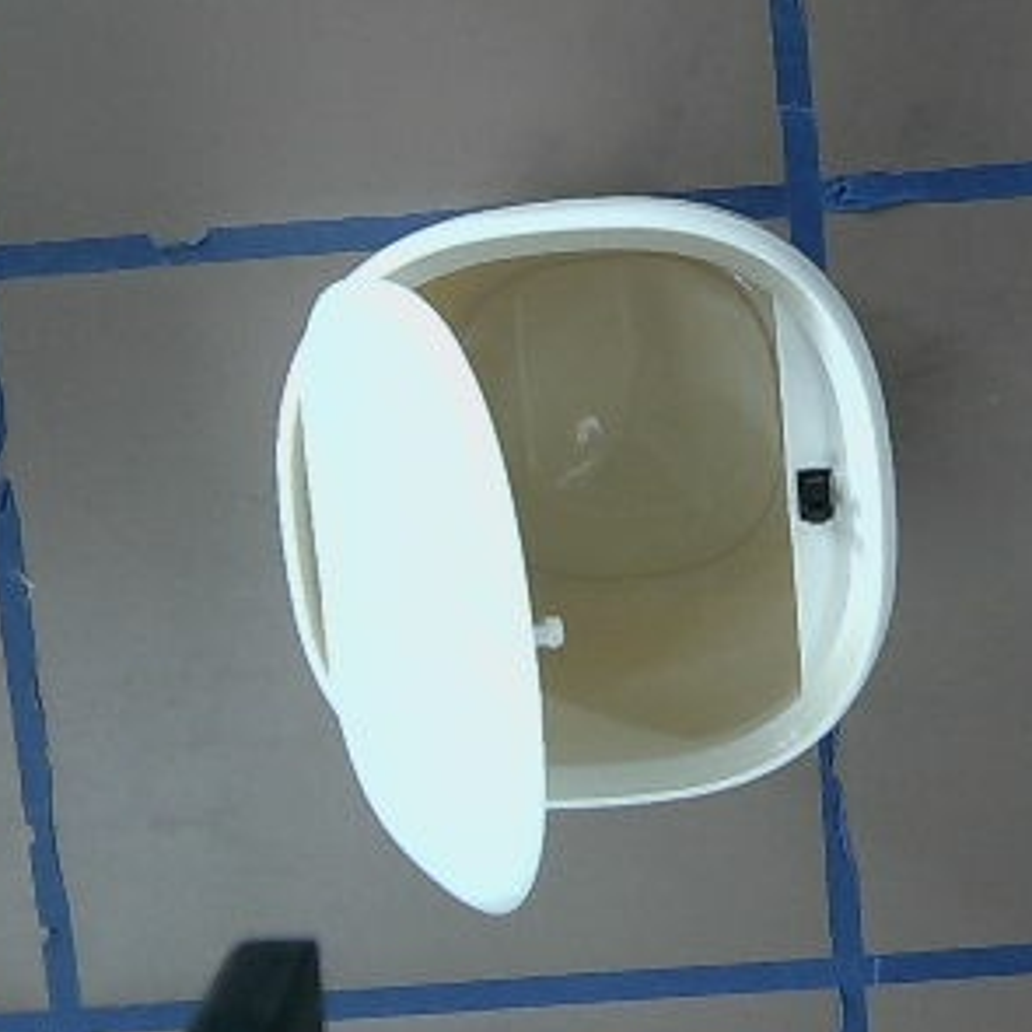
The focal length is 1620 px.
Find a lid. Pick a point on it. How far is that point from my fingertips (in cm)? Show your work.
Where the fingertips would meet: at (809, 975), depth ≈ 16.0 cm
Lid: at (425, 596), depth ≈ 32.7 cm
Forward = object depth − fingertip depth = 32.7 − 16.0 = 16.7 cm
Right of the fingertips ≈ -6.6 cm
Down from the fingertips ≈ -1.4 cm
Distance = √(forward² + right² + down²) = √(16.7² + (-6.6)² + (-1.4)²) = 18.0 cm
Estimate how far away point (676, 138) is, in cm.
46.8
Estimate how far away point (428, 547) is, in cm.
32.6
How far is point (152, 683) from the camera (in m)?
0.49
